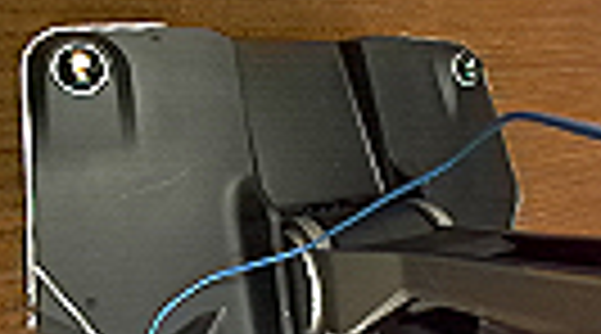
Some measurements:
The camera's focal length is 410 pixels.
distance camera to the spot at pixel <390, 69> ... 0.589 m
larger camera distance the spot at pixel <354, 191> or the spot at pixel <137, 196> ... the spot at pixel <354, 191>
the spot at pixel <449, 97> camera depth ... 0.627 m
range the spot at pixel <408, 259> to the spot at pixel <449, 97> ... 0.388 m
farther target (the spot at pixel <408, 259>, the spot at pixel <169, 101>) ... the spot at pixel <169, 101>
